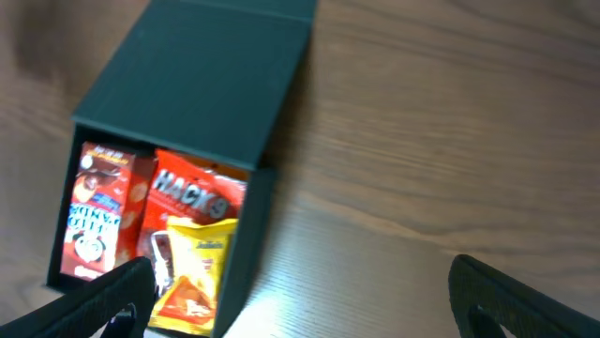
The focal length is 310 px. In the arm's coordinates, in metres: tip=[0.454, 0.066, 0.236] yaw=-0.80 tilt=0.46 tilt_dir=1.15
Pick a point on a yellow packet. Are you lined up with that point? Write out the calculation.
Yellow packet: pixel (184, 311)
Where the gripper would land: (338, 198)
Offset right in the picture ≈ -0.138 m
Offset up in the picture ≈ -0.102 m
Picture right, in the arm's axes = (cos(yaw), sin(yaw)) = (cos(-0.80), sin(-0.80)) = (0.697, -0.717)
Picture up, in the arm's axes = (-sin(yaw), cos(yaw)) = (0.717, 0.697)
Move = offset right × picture right + offset up × picture up = -0.138 × (0.697, -0.717) + (-0.102) × (0.717, 0.697) = (-0.169, 0.028) m
Goal = tip + move = (0.454, 0.066) + (-0.169, 0.028) = (0.285, 0.094) m
Distance to move = √((-0.169)² + 0.028²) = 0.171 m
Lined up (within 0.02 m)? 0.171 ≥ 0.02, so no
